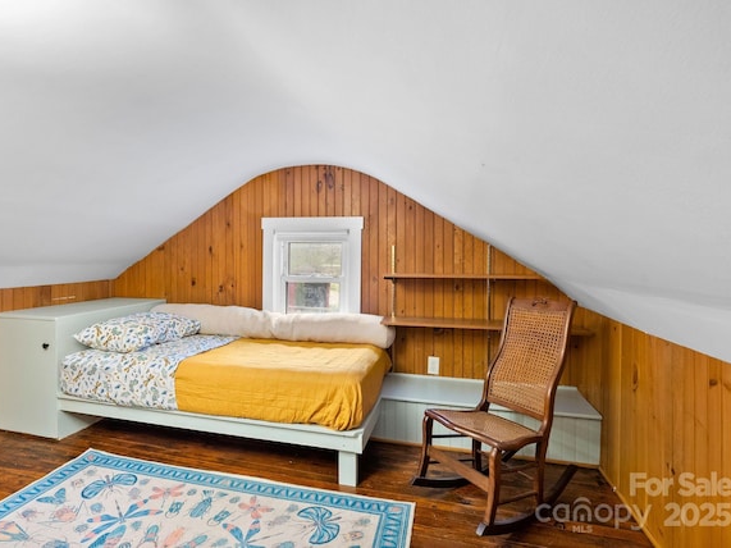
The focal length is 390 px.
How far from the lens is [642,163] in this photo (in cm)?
71

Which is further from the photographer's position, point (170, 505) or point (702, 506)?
point (170, 505)

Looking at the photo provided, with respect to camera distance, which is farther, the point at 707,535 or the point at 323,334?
the point at 323,334

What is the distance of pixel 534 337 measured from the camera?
227 centimetres

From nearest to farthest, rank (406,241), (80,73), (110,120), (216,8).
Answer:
(216,8) → (80,73) → (110,120) → (406,241)

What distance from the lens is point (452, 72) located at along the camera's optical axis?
0.77 meters

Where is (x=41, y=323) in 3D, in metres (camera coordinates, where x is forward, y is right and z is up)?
(2.68, -2.27, -0.34)

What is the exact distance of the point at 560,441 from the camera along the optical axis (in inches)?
99.3

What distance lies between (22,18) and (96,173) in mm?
1197

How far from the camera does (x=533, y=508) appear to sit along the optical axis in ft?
6.71

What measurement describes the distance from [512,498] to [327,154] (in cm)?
236

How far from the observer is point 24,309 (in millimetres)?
2994

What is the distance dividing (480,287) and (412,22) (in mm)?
2557

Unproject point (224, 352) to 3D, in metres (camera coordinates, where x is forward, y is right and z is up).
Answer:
(2.69, -0.98, -0.54)

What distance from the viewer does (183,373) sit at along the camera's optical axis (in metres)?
2.42

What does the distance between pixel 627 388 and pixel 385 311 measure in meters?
1.67

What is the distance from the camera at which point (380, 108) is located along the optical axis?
1.19 metres

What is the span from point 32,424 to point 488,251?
3.54 m

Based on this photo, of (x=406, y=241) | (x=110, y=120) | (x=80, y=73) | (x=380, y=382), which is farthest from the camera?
(x=406, y=241)

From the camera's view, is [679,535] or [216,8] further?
[679,535]

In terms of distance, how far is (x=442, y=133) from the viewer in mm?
1120

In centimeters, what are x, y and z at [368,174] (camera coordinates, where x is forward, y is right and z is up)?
(318, 2, 80)

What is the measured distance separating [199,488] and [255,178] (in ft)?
7.99
